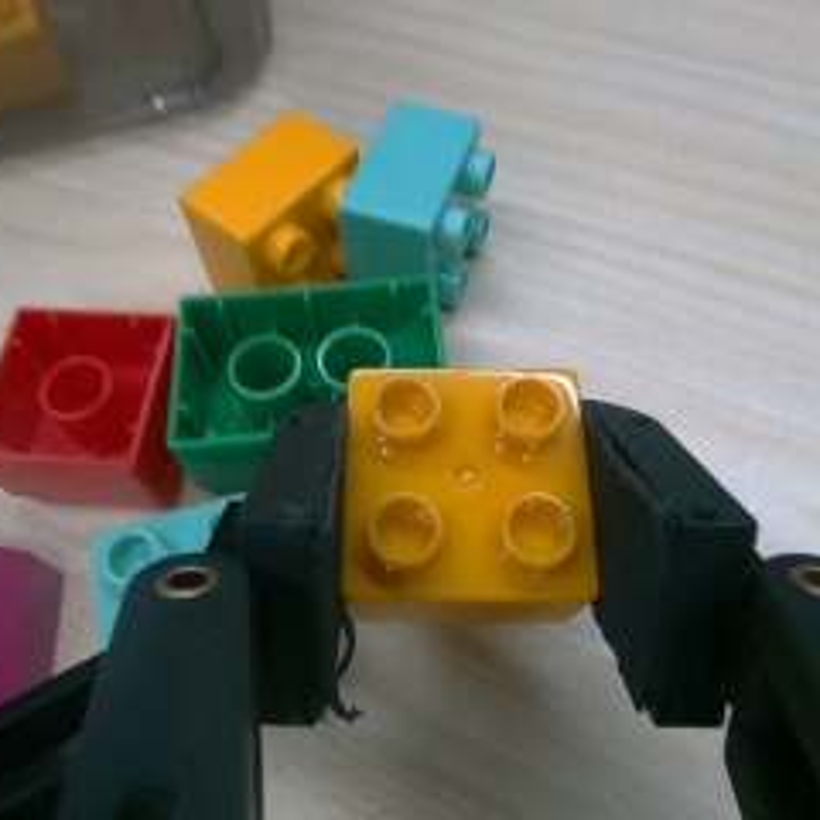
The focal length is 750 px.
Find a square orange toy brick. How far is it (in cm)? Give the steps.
Location: (466, 497)
Endpoints: (471, 374), (471, 620)
Span in pixels = 620 - 374 = 246 px
True span: about 3.1 cm
Distance = focal length * true span / span in pixels = 750 * 3.1 / 246 = 9.5 cm
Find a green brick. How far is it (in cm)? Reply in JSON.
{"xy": [298, 367], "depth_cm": 13.1}
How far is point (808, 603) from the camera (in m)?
0.06
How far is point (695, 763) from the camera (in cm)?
11.9
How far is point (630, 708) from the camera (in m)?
0.12
